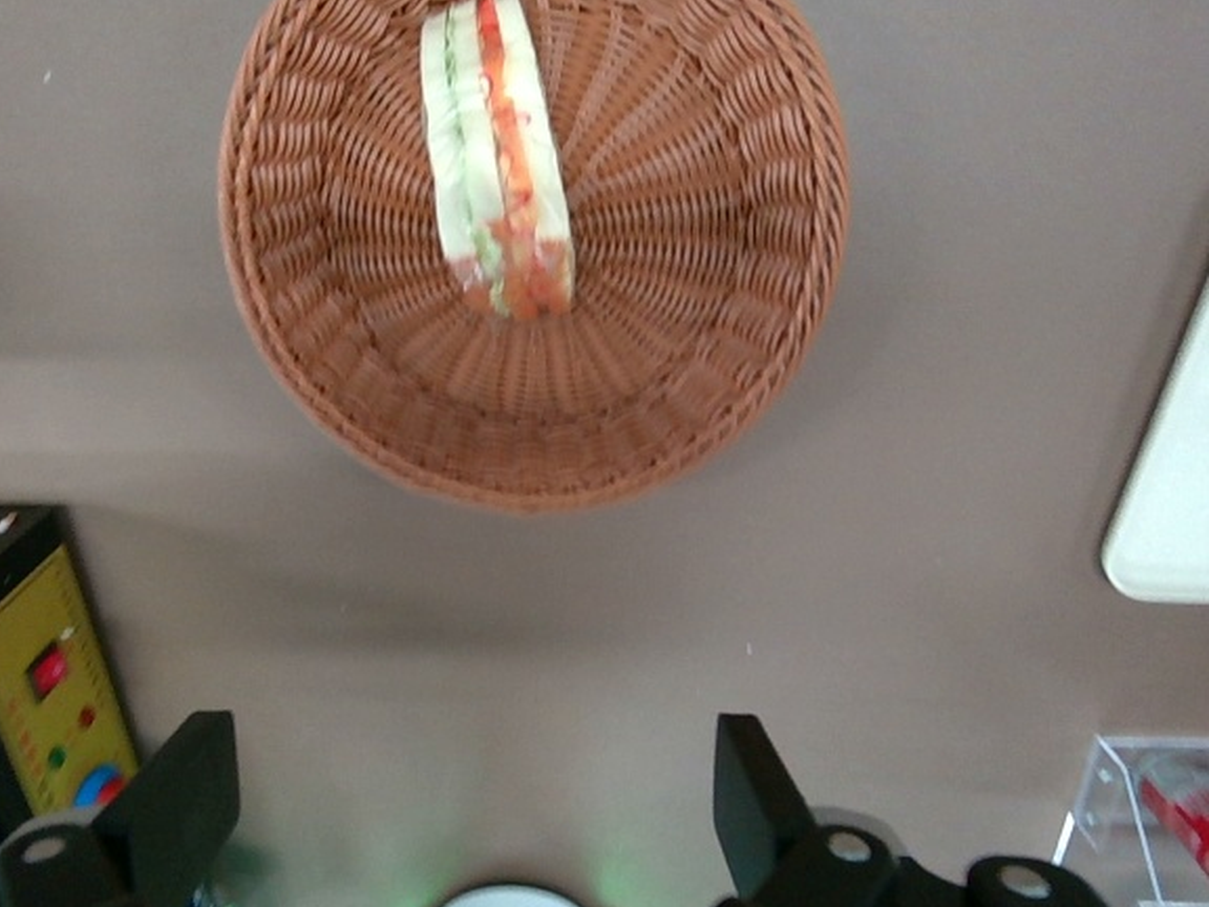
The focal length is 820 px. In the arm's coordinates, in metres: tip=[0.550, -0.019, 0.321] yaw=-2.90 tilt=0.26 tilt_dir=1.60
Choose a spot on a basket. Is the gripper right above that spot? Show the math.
Basket: at (307, 328)
Where the gripper would land: (548, 326)
Gap right in the picture: about -0.125 m
Gap up in the picture: about 0.006 m
Picture right, in the arm's axes = (cos(yaw), sin(yaw)) = (cos(-2.90), sin(-2.90)) = (-0.971, -0.239)
Picture up, in the arm's axes = (-sin(yaw), cos(yaw)) = (0.239, -0.971)
Move = gap right * picture right + gap up * picture up = -0.125 * (-0.971, -0.239) + 0.006 * (0.239, -0.971) = (0.123, 0.024) m
Target = tip + move = (0.550, -0.019) + (0.123, 0.024) = (0.673, 0.005) m
Length of the move = sqrt(0.123^2 + 0.024^2) = 0.125 m
Lined up (within 0.02 m)? 0.125 >= 0.02, so no
